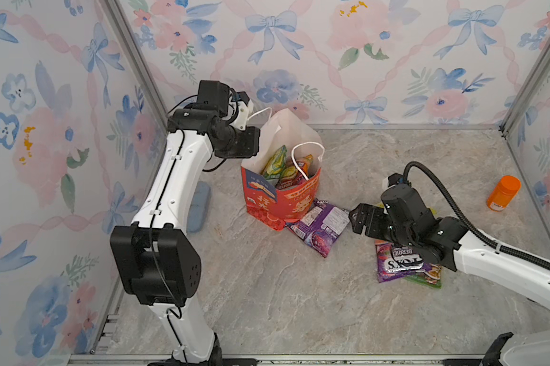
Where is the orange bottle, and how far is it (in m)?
(507, 188), 0.950 m
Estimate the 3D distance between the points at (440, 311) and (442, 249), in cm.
34.6
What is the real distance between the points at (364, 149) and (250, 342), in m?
0.663
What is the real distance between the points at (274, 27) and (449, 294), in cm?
84.5
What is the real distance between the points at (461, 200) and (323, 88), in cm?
54.8
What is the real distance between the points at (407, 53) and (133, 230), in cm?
88.8
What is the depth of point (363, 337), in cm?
81.1
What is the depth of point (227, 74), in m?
1.107
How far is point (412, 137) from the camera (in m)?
1.214
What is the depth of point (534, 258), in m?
0.506
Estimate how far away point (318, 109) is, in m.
1.219
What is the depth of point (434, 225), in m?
0.654
